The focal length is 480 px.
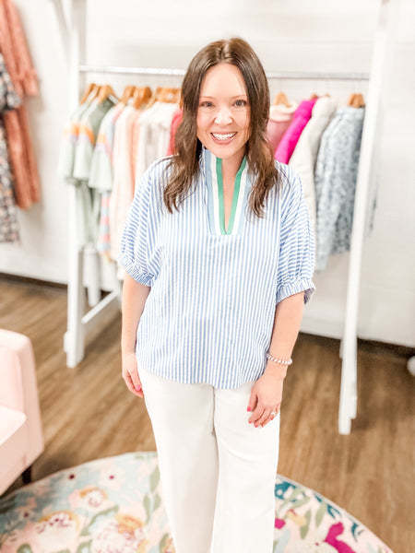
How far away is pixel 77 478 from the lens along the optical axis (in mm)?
1729

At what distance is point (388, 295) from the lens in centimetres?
244

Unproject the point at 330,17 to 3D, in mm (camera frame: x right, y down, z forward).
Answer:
(525, -1103, 2062)

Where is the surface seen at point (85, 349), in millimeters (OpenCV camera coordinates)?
(-646, 387, 2557)

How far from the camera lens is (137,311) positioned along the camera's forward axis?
111 cm

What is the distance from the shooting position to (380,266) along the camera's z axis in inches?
94.0

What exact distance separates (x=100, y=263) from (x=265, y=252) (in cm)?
218

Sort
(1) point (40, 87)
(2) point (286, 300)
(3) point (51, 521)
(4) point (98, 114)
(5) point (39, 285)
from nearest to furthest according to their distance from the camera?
(2) point (286, 300) → (3) point (51, 521) → (4) point (98, 114) → (1) point (40, 87) → (5) point (39, 285)

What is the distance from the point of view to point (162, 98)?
201 centimetres

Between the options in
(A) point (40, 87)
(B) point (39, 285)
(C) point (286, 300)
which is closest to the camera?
(C) point (286, 300)

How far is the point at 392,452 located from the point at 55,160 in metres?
2.31

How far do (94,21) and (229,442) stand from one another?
2.20 metres

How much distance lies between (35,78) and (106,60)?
0.45 m

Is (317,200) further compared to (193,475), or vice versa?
(317,200)

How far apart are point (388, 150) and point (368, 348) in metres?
1.03

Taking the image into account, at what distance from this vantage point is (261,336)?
3.34 feet

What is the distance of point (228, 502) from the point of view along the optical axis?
3.77ft

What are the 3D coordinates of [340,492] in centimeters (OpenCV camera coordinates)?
(47, 76, 170)

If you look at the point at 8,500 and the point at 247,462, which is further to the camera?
the point at 8,500

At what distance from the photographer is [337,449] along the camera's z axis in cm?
190

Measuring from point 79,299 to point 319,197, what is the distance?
1232mm

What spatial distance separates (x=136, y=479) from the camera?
173 cm

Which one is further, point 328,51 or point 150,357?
point 328,51
